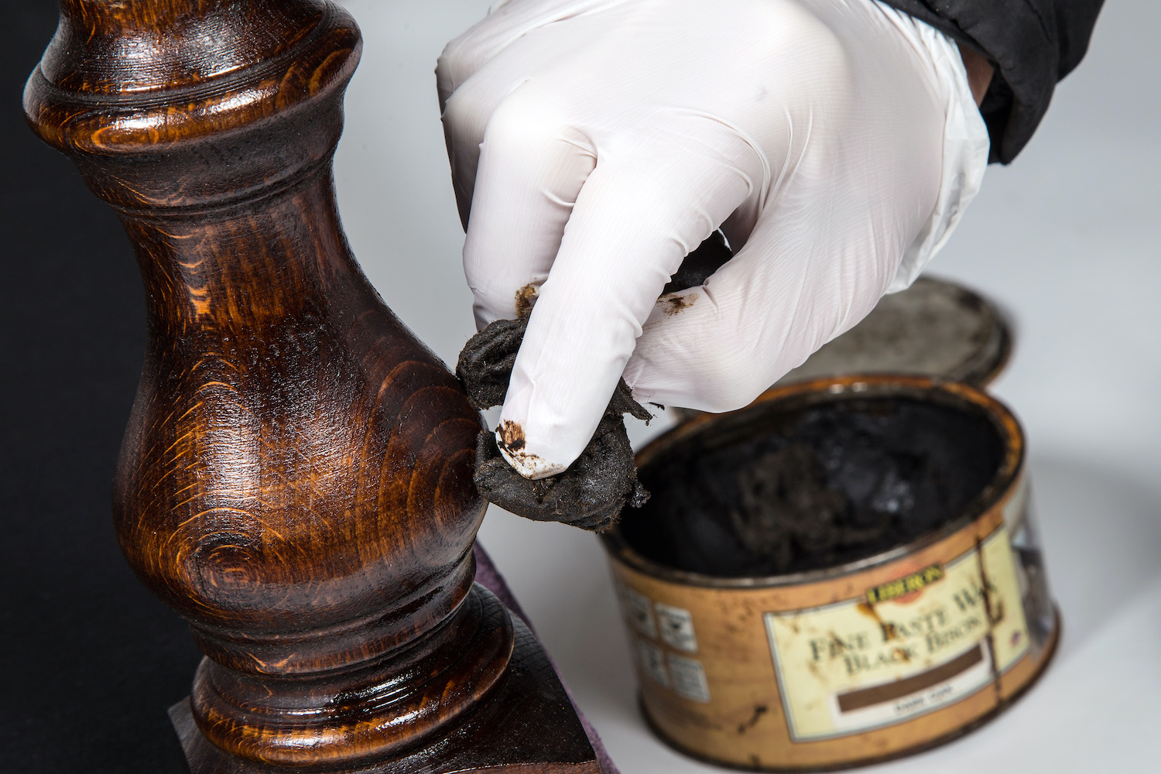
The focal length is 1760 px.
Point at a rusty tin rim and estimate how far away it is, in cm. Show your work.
Pixel: (827, 395)
Opposite edges: (601, 537), (1015, 419)
Size in pixels = sqrt((1015 - 601)^2 + (537 - 419)^2) = 430 px
True size ≈ 9.9 cm
Depth = focal length * true size / size in pixels = 1760 * 9.9 / 430 = 40.5 cm
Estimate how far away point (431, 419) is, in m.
0.222
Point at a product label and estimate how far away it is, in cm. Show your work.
Pixel: (900, 645)
Opposite edges: (784, 694), (1018, 594)
Size in pixels = sqrt((1018 - 784)^2 + (694 - 594)^2) = 254 px
True size ≈ 5.3 cm
Depth = focal length * true size / size in pixels = 1760 * 5.3 / 254 = 36.7 cm
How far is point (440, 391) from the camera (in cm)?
22.4
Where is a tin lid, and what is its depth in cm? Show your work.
Pixel: (919, 339)
Opposite edges: (778, 383), (1008, 325)
Size in pixels = sqrt((1008 - 778)^2 + (383 - 325)^2) = 237 px
True size ≈ 7.0 cm
Depth = focal length * true size / size in pixels = 1760 * 7.0 / 237 = 52.0 cm
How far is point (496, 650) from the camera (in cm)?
23.4
